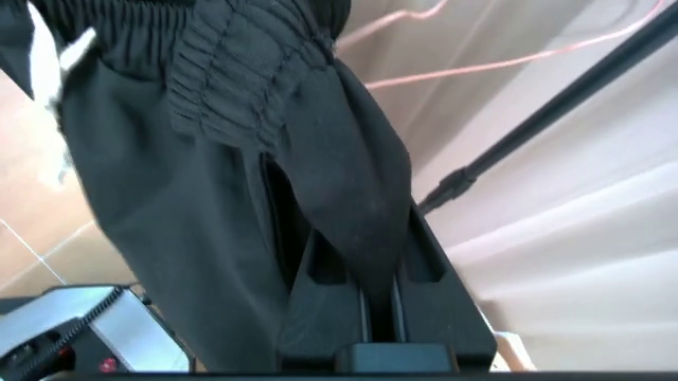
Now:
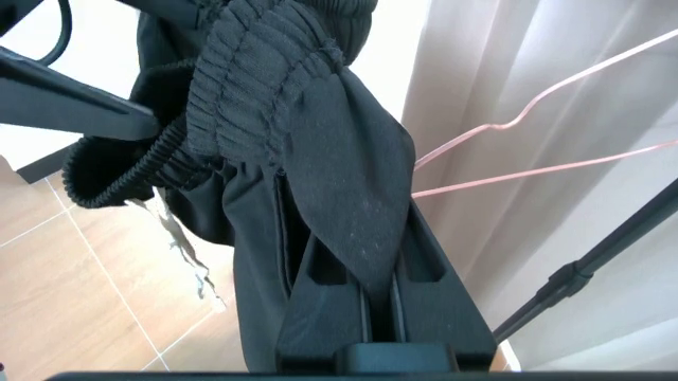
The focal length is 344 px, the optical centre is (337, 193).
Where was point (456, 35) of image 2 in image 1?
out of view
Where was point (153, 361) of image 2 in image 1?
[33, 265]
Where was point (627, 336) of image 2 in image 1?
[492, 230]
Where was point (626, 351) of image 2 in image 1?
[489, 242]
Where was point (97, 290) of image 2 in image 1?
out of view
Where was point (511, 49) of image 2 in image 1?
out of view
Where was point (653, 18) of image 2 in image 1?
out of view
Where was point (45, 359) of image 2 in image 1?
out of view
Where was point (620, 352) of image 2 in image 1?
[484, 243]
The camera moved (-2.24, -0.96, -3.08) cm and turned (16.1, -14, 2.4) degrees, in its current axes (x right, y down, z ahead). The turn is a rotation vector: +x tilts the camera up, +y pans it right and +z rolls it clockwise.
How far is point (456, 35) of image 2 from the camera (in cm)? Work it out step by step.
In image 1: out of view, so can't triangulate
Estimated depth: about 62.7 cm
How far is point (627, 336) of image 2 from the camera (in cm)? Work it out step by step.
In image 1: (492, 230)
Lens distortion: small
Without the rotation = (492, 230) rotated by (-16.1, 14, -2.4) degrees = (632, 339)
Parallax in x = 632 - 627 = 5 px, too small to triangulate
Estimated depth: about 69.0 cm
